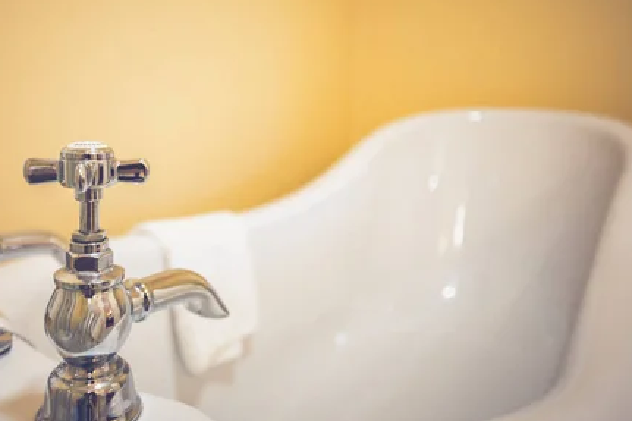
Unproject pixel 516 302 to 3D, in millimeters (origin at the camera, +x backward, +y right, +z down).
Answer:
(-1352, 412, 189)

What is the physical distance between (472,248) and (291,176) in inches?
17.9

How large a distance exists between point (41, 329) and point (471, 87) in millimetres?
1180

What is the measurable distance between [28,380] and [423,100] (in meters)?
1.33

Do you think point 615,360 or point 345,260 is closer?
point 615,360

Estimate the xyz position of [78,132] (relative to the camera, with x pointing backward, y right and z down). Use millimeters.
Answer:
(-983, -373, -122)

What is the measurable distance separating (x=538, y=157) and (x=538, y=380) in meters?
0.48

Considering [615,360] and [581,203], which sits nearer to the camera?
[615,360]

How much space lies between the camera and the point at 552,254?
134 centimetres

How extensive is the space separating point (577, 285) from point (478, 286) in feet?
0.68

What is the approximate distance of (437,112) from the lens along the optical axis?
4.76 ft

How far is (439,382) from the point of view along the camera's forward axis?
118 cm

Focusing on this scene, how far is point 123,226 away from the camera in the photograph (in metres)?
1.08

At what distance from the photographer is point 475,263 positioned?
143cm

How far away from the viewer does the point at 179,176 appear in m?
1.19

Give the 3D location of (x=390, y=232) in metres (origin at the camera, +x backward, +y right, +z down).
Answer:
(-1.41, 0.16, 0.05)

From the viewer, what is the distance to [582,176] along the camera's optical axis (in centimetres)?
131

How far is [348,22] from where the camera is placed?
5.62 feet

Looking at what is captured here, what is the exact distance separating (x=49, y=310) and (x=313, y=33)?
49.4 inches

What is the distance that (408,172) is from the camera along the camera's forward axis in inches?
56.0

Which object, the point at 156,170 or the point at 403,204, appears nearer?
the point at 156,170

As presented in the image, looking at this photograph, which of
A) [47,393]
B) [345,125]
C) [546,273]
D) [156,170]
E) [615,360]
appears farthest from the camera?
[345,125]

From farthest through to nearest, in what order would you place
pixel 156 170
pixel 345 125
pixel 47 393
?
1. pixel 345 125
2. pixel 156 170
3. pixel 47 393
